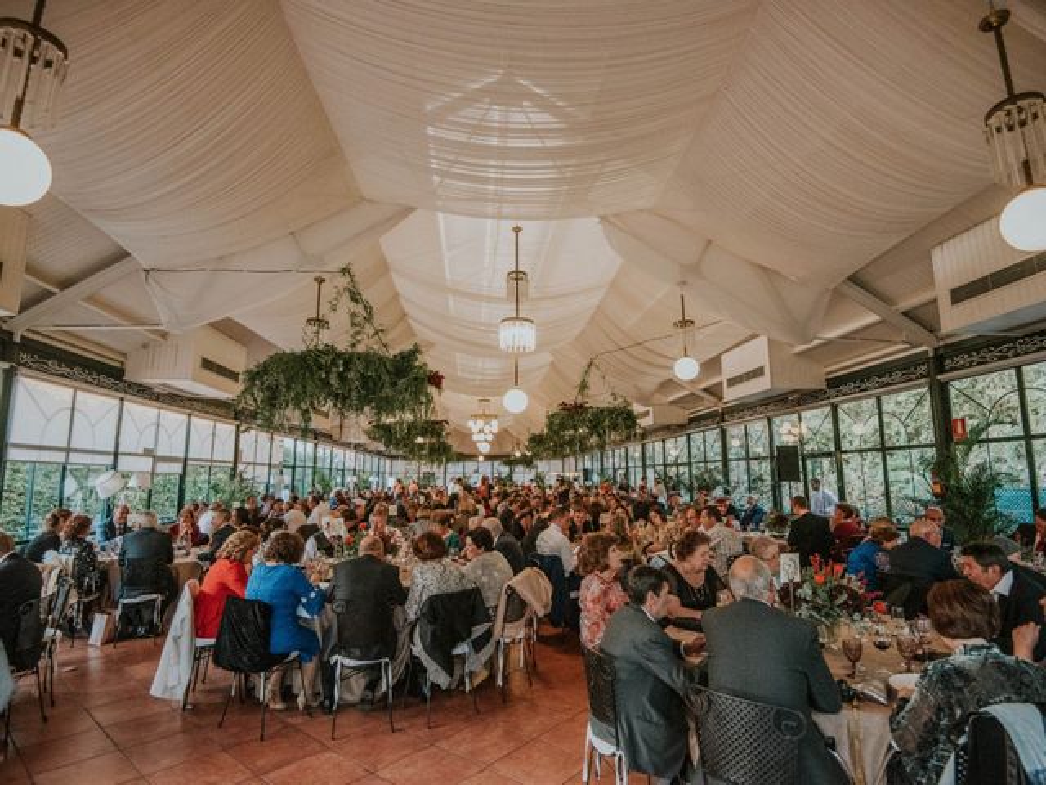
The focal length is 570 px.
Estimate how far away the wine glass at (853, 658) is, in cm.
237.1
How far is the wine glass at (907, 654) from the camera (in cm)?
248.4
